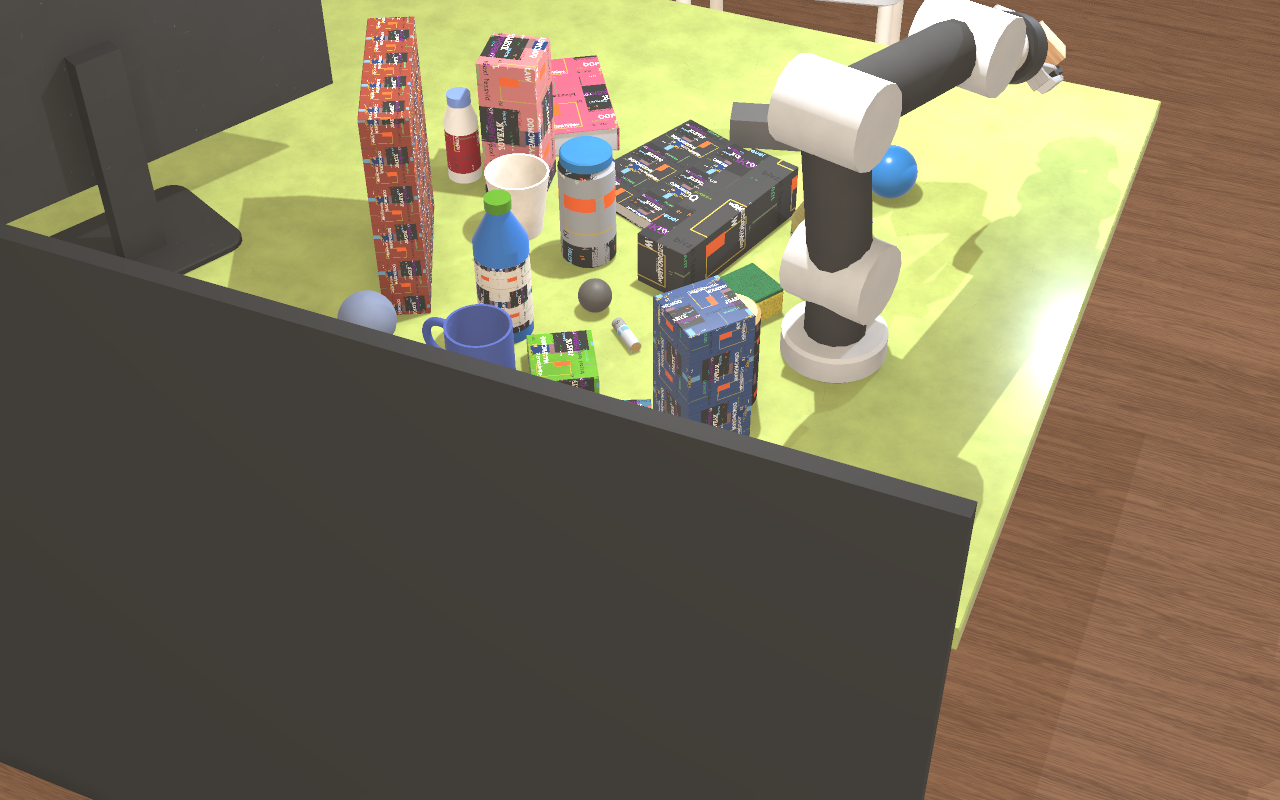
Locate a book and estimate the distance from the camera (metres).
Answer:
[669,170], 2.150 metres

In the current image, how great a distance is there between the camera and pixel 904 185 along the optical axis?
209.5 cm

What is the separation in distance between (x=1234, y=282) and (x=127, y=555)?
216.5 centimetres

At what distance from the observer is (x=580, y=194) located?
1951 mm

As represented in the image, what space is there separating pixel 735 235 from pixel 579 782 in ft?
2.176

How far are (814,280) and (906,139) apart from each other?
50.9 cm

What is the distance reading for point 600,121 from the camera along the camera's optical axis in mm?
2206

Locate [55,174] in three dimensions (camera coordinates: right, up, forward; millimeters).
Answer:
(-667, 257, 1926)

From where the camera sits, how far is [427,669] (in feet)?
5.837

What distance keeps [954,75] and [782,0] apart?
229.8 centimetres

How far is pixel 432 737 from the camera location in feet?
6.105

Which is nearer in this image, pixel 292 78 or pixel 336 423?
pixel 336 423

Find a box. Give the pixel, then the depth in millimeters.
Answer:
(564, 358), 1861 millimeters

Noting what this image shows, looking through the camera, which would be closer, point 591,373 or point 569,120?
point 591,373

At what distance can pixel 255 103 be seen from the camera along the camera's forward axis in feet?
6.791

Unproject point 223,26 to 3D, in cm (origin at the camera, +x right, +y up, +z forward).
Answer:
(-48.9, 43.9, 198.2)

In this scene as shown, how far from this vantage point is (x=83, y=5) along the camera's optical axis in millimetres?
1844

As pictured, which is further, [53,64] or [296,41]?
[296,41]

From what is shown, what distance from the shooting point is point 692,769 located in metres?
1.696
